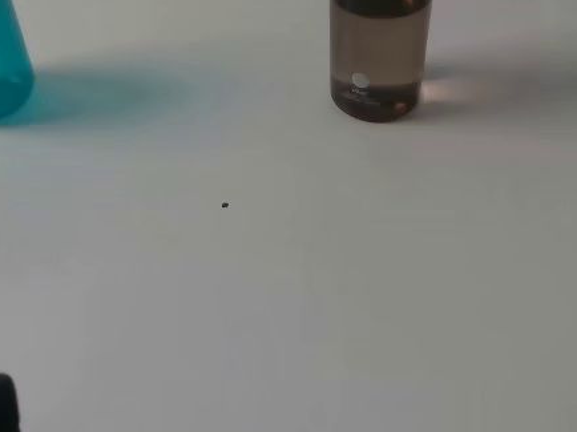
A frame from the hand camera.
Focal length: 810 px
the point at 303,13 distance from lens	0.625 m
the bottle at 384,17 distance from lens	0.475 m
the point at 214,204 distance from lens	0.499 m
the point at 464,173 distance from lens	0.510 m
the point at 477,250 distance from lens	0.466 m
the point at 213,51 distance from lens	0.597 m
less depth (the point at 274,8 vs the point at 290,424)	the point at 290,424
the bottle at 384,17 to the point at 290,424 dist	0.238 m
